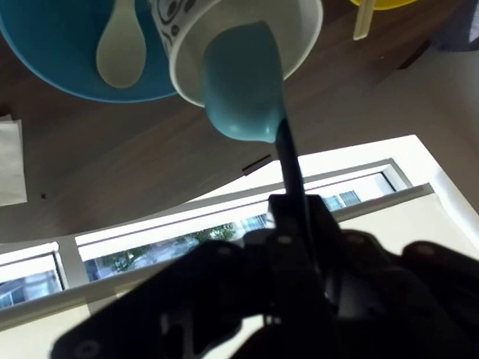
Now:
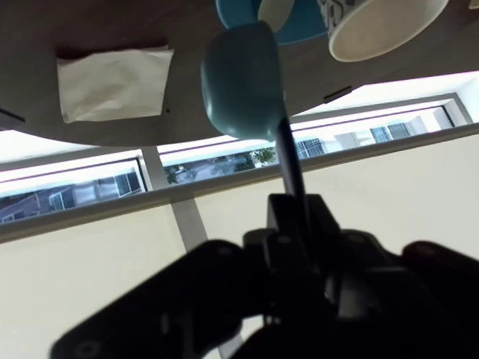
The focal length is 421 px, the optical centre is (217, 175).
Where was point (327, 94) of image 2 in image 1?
[246, 166]
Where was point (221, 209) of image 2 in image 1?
hidden
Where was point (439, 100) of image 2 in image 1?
[377, 166]
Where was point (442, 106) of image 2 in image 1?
[381, 172]
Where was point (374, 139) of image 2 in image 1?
hidden
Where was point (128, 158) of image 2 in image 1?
[44, 253]
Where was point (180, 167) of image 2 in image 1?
[106, 258]
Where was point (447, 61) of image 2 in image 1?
[378, 128]
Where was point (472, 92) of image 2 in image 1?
[407, 156]
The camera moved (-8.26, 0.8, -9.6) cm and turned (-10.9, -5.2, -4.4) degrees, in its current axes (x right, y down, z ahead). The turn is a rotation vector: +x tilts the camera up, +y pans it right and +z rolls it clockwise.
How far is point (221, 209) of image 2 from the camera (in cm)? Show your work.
Match in image 1: hidden, so can't triangulate
Estimated depth ≈ 104.4 cm
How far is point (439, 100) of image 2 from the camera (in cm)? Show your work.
Match in image 1: (377, 166)
Lens distortion: small
Corrected for the turn = (377, 166) rotated by (10.9, 5.2, 4.4) degrees = (430, 97)
Shift in x = 430 - 439 = -9 px, too small to triangulate
Estimated depth ≈ 160.4 cm
